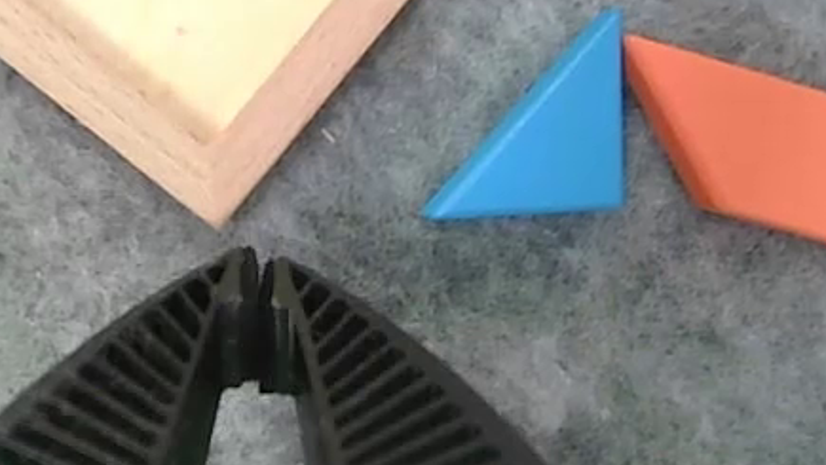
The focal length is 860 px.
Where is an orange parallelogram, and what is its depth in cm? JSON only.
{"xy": [769, 152], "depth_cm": 15.2}
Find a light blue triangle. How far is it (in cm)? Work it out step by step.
Pixel: (551, 152)
Edge pixels: (514, 106), (622, 202)
Apparent span = √((622 − 514)² + (202 − 106)²) = 144 px
True span ≈ 2.5 cm
Depth = focal length × true span ÷ apparent span = 860 × 2.5 ÷ 144 = 14.9 cm
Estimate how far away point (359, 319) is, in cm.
11.3
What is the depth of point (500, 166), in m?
0.148
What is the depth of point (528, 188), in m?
0.148
